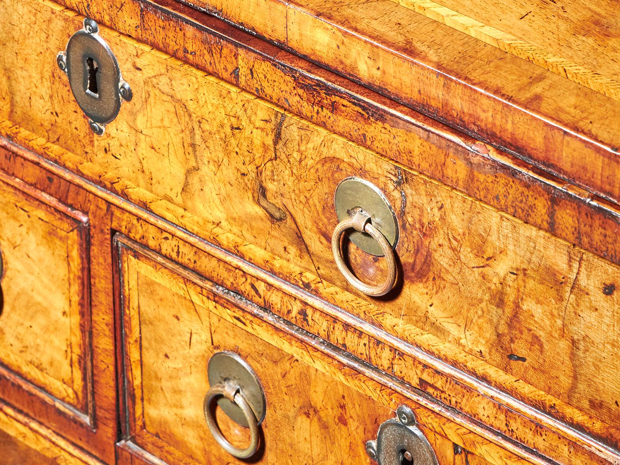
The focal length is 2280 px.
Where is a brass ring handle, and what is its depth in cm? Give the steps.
Pixel: (376, 235)
Edges: (347, 217), (384, 295)
Size in the image = √((384 - 347)² + (295 - 217)²) = 86 px
True size ≈ 3.6 cm
Distance = focal length × true size / size in the image = 2280 × 3.6 / 86 = 95.4 cm
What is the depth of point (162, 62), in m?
1.00
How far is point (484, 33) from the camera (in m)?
0.92
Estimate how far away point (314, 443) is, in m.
1.03
